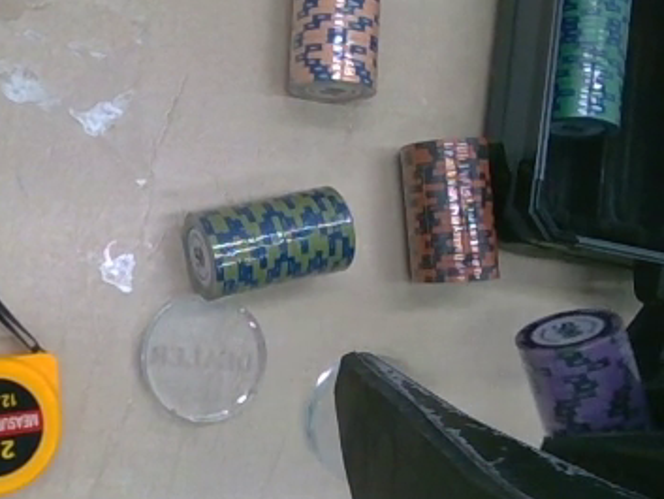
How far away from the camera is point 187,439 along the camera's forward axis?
368 mm

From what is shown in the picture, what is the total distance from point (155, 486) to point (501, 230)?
205mm

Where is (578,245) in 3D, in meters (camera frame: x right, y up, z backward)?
(0.110, 0.002, -0.404)

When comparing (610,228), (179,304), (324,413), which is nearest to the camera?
(179,304)

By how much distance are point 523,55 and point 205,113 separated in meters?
0.160

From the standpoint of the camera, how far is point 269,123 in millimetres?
390

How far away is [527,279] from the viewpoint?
45.5 centimetres

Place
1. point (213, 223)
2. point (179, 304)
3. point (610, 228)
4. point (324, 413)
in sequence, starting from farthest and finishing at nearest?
point (610, 228)
point (324, 413)
point (179, 304)
point (213, 223)

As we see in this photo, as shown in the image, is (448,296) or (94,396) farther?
(448,296)

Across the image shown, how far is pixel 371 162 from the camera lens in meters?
0.414

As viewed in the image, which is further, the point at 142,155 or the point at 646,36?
the point at 646,36

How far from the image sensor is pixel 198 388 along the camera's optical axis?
36.8 centimetres

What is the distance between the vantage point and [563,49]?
1.388 feet

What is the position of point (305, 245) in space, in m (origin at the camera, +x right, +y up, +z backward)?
(-0.013, 0.002, -0.354)

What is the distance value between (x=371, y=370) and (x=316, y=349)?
27.0 centimetres

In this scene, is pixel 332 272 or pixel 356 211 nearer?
pixel 332 272

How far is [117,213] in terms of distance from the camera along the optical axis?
0.355 meters

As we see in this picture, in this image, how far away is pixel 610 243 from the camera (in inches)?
16.28

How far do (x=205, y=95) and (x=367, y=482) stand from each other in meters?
0.277

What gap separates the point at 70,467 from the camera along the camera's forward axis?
34.3 centimetres

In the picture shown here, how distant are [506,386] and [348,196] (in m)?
0.132

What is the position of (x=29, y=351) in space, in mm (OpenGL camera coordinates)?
(-130, -44, -334)

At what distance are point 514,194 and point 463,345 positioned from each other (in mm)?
83
